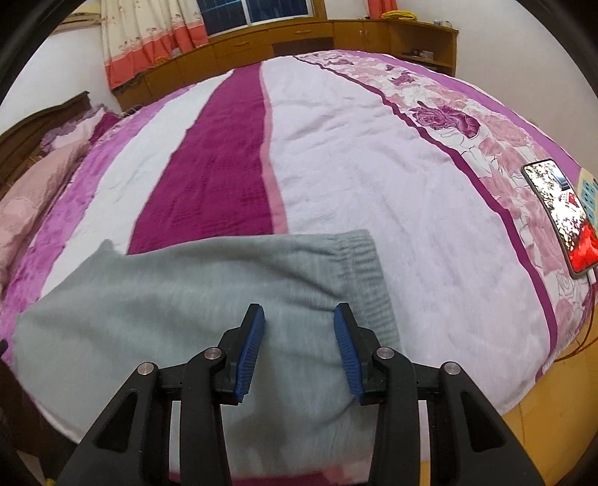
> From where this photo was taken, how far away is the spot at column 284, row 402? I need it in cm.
The depth is 11.0 cm.
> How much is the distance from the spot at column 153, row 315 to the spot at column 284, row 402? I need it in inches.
Close to 4.5 in.
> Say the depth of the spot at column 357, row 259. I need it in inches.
Maybe 5.1 in.
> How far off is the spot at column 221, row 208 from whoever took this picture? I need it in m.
It's about 0.218 m away.
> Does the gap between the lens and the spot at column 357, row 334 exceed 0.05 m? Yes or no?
yes
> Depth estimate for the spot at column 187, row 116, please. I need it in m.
About 0.495 m.
